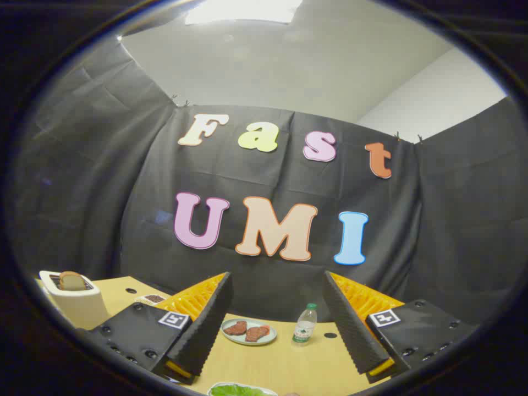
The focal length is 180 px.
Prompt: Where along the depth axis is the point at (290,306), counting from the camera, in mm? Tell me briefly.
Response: Around 703 millimeters.

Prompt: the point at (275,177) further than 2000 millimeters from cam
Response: No.

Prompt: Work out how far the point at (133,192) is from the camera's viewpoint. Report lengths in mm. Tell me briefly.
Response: Looks like 923 millimeters.

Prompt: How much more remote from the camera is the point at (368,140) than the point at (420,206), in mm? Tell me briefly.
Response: Roughly 203 millimeters farther from the camera.

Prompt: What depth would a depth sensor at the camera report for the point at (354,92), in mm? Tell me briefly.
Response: 1632 millimeters, roughly.

